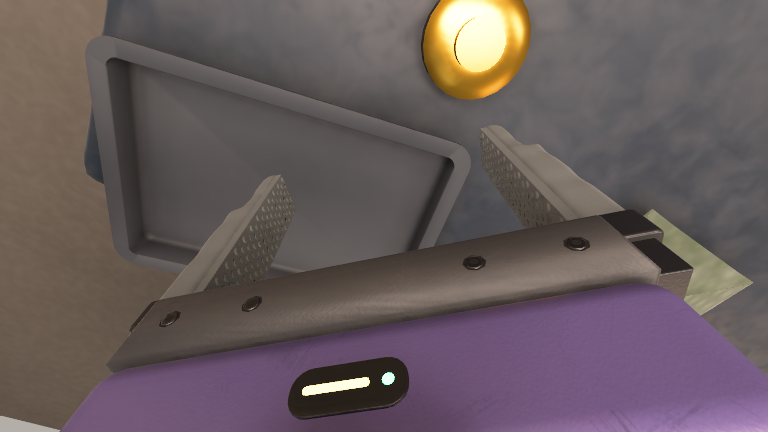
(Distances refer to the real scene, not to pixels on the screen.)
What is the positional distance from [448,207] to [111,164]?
1.099 ft

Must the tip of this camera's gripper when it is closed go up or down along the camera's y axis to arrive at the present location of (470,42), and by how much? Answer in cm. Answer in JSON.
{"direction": "up", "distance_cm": 11.4}

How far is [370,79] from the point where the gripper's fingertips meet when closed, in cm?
16.2

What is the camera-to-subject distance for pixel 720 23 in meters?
0.283

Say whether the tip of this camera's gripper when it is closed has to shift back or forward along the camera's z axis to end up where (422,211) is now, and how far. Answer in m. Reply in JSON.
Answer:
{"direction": "forward", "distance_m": 0.192}

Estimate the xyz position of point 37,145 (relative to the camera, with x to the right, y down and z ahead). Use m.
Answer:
(-1.313, -0.267, 1.232)

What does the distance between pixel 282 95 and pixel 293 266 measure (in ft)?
0.725

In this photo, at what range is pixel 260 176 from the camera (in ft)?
1.165

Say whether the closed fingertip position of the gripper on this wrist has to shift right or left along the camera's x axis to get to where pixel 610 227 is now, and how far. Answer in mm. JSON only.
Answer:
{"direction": "right", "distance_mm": 48}

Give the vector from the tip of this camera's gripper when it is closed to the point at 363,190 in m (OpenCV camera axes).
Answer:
(-0.022, -0.003, 0.180)

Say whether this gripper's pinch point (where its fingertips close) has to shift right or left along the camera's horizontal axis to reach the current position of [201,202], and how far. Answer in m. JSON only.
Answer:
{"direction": "left", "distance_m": 0.208}

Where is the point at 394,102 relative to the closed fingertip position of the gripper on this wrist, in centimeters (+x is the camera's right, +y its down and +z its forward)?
(1.1, -8.6, 13.4)

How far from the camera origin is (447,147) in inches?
12.03

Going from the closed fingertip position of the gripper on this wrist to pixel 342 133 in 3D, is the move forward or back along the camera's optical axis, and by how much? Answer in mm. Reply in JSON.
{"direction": "forward", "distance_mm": 146}

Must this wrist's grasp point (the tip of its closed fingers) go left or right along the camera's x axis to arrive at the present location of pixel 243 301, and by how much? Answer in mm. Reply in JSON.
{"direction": "left", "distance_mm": 32}

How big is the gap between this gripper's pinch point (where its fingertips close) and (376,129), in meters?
0.125

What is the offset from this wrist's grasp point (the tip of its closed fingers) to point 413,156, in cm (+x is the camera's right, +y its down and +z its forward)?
(3.2, -3.8, 15.9)

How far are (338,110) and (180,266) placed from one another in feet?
0.875

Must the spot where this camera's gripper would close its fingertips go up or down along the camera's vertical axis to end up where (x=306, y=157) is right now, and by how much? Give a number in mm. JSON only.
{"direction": "up", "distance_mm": 37}

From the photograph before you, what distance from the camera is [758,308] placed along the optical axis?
0.462 meters
